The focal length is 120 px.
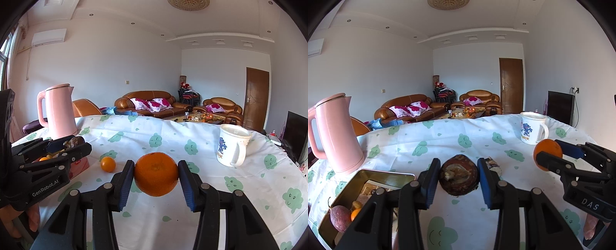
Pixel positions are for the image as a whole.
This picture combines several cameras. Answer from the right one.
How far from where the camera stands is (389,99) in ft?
8.230

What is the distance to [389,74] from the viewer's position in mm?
2378

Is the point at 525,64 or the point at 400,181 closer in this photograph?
the point at 400,181

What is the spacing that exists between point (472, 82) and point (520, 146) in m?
4.120

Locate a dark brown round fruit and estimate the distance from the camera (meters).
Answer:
(459, 176), 0.095 meters

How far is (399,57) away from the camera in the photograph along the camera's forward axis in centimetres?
254.0

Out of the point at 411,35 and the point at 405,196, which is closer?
the point at 405,196

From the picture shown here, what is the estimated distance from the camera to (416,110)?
257.3cm

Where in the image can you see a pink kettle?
(337, 132)

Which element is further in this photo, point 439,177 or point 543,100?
point 543,100

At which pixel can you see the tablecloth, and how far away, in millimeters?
(443, 138), 390 millimeters

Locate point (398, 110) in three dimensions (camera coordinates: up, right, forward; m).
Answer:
(0.430, -1.239, 2.177)

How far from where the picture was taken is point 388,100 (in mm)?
2440

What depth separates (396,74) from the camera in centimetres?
258.1

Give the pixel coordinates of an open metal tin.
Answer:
(385, 178)

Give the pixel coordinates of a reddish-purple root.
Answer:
[340,218]

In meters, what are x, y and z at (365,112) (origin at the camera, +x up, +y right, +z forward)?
(0.398, -1.989, 1.922)

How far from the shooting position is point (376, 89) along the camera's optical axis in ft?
6.874

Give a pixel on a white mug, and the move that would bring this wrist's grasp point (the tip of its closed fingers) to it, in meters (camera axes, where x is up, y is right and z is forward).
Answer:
[532, 127], offset (0.046, 0.235, 0.192)

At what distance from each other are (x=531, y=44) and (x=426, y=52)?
11.903ft

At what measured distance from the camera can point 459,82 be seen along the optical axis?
13.615ft

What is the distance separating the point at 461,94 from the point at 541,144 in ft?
13.299

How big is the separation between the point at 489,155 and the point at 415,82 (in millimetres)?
3799
